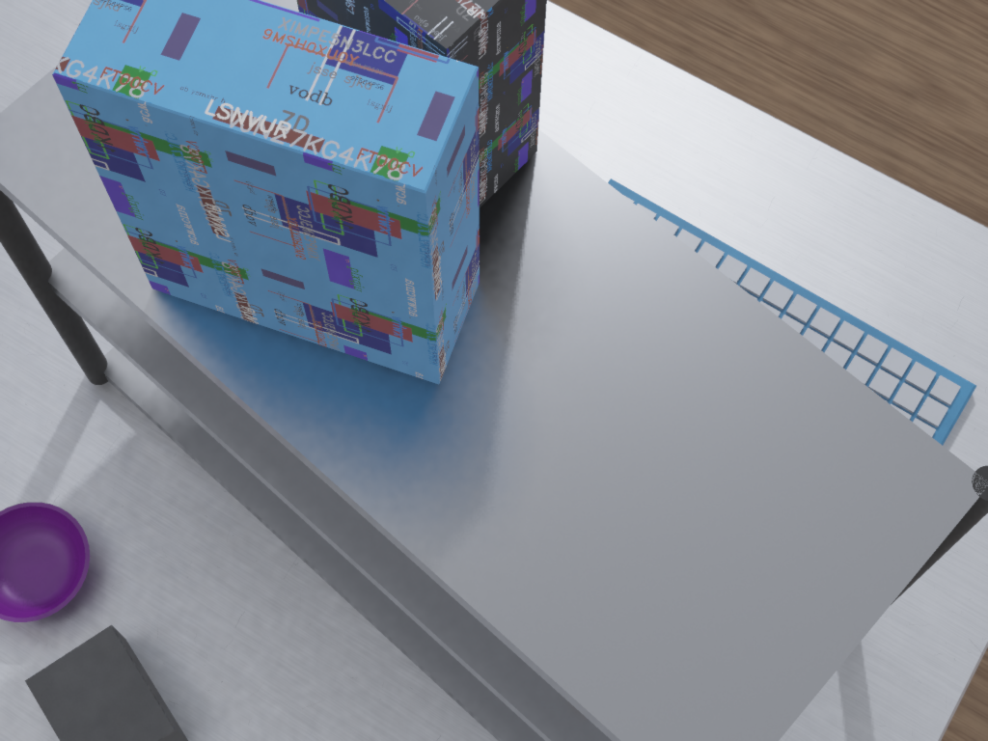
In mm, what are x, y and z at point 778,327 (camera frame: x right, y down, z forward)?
(141, -21, 767)

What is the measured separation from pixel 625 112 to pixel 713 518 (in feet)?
1.71

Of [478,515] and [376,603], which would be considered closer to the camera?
[478,515]

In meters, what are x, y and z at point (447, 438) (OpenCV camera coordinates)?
(-0.023, 0.033, 0.744)

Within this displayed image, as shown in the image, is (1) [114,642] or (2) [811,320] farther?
(2) [811,320]

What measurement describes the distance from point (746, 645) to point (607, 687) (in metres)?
0.07

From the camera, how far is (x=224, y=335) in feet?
2.50

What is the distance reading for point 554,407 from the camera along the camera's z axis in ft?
2.46

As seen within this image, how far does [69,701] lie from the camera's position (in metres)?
0.96

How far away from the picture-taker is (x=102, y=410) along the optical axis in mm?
1084

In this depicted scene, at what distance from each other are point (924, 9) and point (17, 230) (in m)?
1.42

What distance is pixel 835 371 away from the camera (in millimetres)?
758

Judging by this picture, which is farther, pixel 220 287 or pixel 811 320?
pixel 811 320

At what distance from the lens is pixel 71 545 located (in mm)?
1039

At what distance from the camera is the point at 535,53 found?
71.1 centimetres

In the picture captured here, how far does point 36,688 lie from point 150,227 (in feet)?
1.31

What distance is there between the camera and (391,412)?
2.456 feet

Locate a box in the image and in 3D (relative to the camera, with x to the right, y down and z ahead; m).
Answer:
(287, 170), at (-0.080, -0.077, 0.596)
